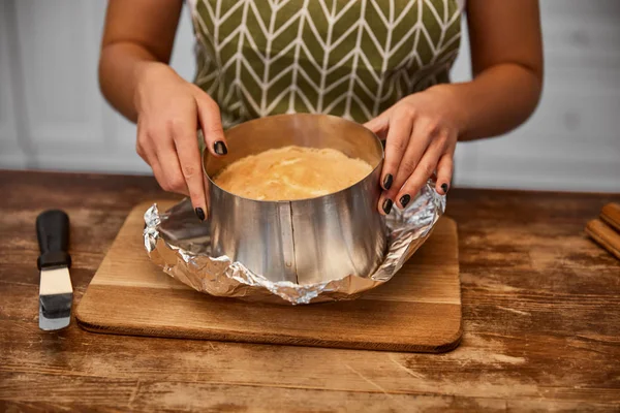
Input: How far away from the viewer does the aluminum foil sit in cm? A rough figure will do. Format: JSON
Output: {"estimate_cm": 91}
